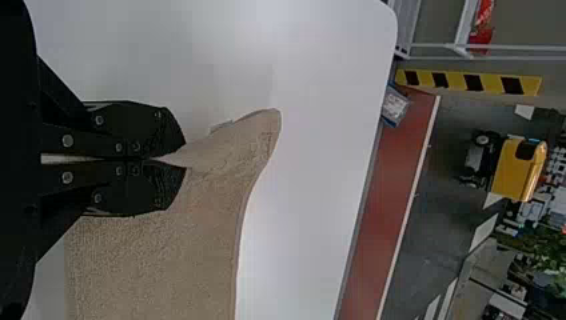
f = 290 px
camera depth of the point at 307,220 = 426 millimetres
the towel at 160,266 distance to camera = 242 millimetres
the point at 104,71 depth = 212 millimetres
